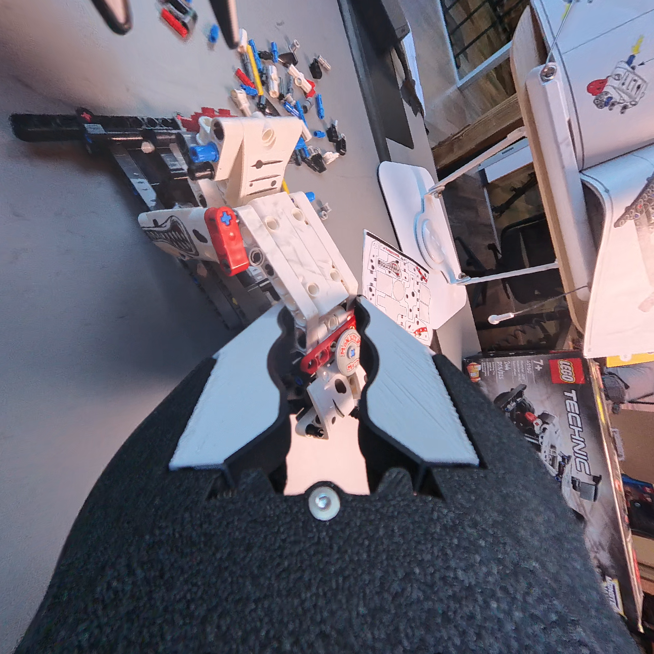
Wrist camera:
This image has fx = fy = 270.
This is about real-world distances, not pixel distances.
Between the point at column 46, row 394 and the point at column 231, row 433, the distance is 113 millimetres.
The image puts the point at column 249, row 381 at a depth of 84 millimetres.
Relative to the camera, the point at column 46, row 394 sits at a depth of 121 millimetres.
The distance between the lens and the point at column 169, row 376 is 154 millimetres.
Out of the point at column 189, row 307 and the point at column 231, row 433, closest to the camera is the point at column 231, row 433.
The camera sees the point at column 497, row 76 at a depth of 4893 millimetres.
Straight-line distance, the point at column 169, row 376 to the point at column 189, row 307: 42 millimetres.
